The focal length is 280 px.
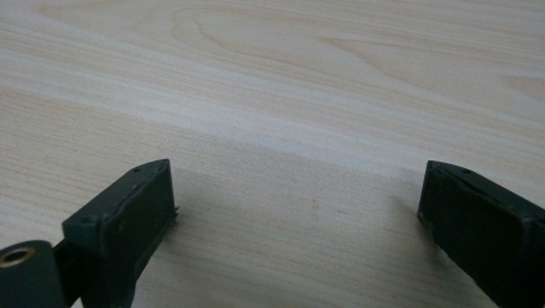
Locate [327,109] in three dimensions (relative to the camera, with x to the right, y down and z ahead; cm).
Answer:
(2.9, -2.3, 14.8)

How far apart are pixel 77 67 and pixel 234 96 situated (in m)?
0.10

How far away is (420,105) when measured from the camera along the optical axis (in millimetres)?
150

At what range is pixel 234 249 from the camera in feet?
0.38

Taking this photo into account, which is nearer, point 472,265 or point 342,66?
point 472,265

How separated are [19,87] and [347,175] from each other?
0.18 meters

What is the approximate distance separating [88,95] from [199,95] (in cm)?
6.2

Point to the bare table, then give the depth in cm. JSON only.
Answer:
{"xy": [276, 96], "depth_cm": 15.2}

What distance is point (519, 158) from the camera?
0.14m

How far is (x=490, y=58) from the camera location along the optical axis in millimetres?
167

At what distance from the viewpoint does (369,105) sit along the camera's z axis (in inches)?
5.90

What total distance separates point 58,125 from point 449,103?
0.21 m

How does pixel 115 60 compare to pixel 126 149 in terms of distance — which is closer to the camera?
pixel 126 149

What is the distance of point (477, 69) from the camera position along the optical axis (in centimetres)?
16.2

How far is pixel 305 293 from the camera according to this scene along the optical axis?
0.11 metres

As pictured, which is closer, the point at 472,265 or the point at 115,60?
the point at 472,265

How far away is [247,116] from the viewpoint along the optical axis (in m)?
0.15

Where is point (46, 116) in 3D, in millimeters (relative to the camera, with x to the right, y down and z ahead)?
(-119, -20, 146)
